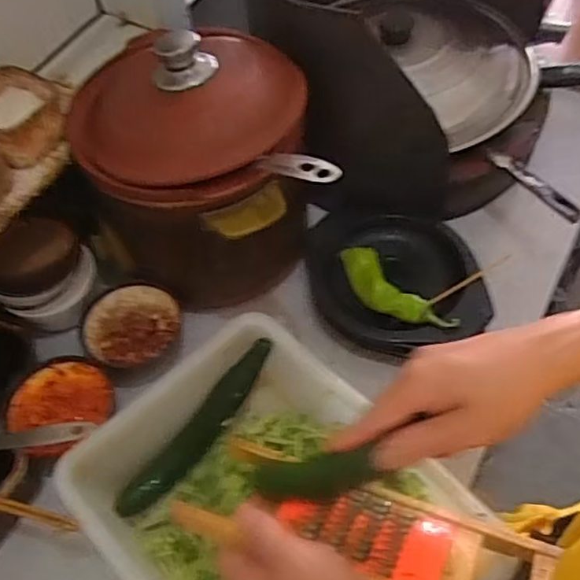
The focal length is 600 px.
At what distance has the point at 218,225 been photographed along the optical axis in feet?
1.85

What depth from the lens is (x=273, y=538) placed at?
1.324 ft

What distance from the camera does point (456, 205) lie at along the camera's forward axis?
75.3 centimetres

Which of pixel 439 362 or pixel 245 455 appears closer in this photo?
pixel 439 362

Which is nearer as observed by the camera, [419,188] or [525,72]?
[419,188]

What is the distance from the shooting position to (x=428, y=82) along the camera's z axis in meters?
0.74

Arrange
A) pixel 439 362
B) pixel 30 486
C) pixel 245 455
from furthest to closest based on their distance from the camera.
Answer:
pixel 30 486, pixel 245 455, pixel 439 362

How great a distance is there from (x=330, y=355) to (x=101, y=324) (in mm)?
264

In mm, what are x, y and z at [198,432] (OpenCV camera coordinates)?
(-91, 142, 590)

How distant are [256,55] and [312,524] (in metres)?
0.42

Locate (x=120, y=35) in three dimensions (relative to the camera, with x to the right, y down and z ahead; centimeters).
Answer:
(-18.8, -28.3, 66.8)

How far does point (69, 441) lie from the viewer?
0.54m

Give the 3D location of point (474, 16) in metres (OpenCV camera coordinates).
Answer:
(0.253, -0.374, 0.844)

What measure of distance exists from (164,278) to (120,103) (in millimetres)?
200

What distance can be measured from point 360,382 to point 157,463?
249 mm

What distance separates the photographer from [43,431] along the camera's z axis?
1.751 ft

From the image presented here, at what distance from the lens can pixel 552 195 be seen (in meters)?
0.68

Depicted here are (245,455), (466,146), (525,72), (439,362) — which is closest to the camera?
(439,362)

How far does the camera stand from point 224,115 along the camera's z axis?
53.3cm

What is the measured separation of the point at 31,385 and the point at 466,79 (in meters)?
0.63

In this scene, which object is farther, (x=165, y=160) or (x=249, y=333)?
(x=249, y=333)

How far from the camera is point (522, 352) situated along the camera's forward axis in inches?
15.04

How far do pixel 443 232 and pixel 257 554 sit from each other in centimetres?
46.8
